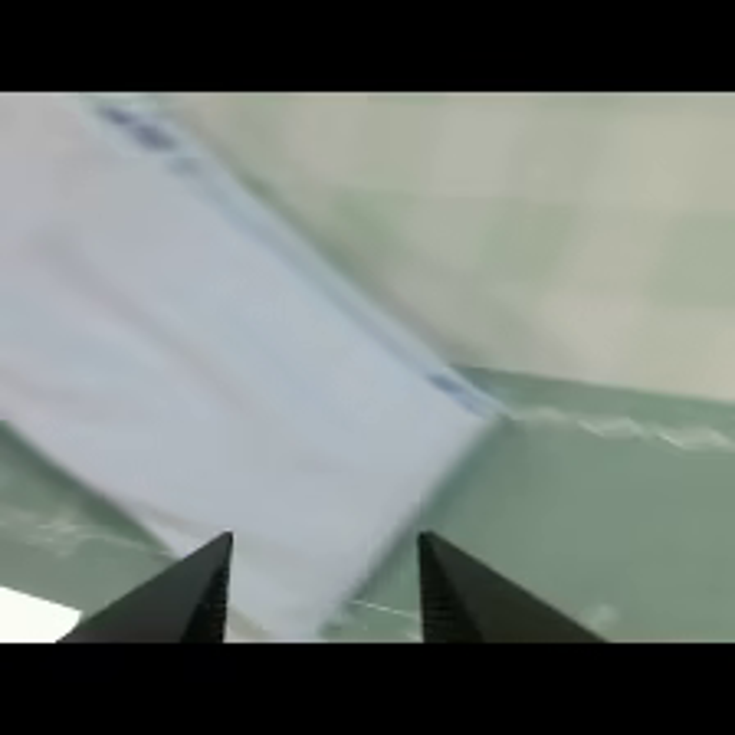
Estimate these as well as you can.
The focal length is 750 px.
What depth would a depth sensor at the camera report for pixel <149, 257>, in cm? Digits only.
43.1
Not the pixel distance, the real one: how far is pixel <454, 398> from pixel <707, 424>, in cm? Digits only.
11.0
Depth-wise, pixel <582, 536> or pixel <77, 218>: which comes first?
pixel <582, 536>
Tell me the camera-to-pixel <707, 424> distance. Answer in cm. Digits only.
32.3
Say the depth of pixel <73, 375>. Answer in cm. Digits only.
46.1
